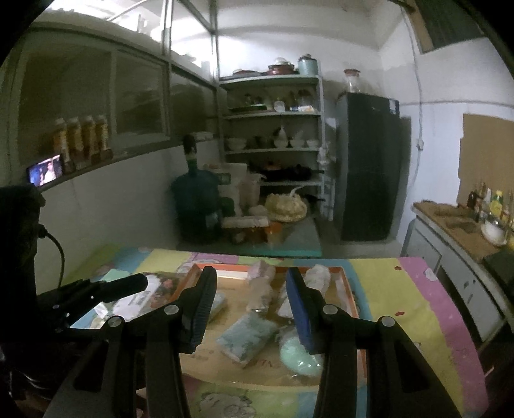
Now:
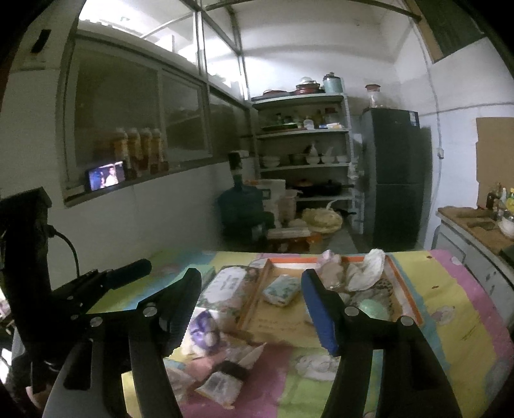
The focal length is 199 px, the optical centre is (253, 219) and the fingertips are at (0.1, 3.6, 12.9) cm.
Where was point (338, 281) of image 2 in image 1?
[263, 304]
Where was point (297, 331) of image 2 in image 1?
[209, 362]
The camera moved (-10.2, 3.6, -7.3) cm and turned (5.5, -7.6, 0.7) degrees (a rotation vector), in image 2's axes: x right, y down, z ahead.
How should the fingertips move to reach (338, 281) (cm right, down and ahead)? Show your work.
Same point in image 1: (263, 304)
Lens distortion: significant, but it mostly cancels in the depth
Without the rotation = (263, 304) rotated by (-5.5, 7.6, -0.7) degrees = (292, 329)
Disparity in y = 329 - 281 = 48 px
Pixels from centre = 329 - 219 = 110 px
Depth = (focal length * move down - pixels from centre * move ahead) / disparity = (199 * 3.6 - 110 * (-7.3)) / 48 = (716.4 - (-803)) / 48 = 1519.4 / 48 = 31.7 cm
Right of the camera ≈ 15.1 cm
Down from the camera ≈ 10.9 cm
From the fingertips = (right, down, depth) - fingertips = (15.1, 10.9, 31.7) - (0.1, 3.6, 12.9) = (15.0, 7.3, 18.8) cm
Between the fingers? no
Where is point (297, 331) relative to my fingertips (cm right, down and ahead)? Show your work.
Same point in image 1: (209, 362)
Lens distortion: too large to triangulate
Depth by eye ≈ 27.6 cm
Right of the camera ≈ 7.1 cm
Down from the camera ≈ 17.9 cm
From the fingertips = (right, down, depth) - fingertips = (7.1, 17.9, 27.6) - (0.1, 3.6, 12.9) = (7.0, 14.3, 14.7) cm
Between the fingers? no
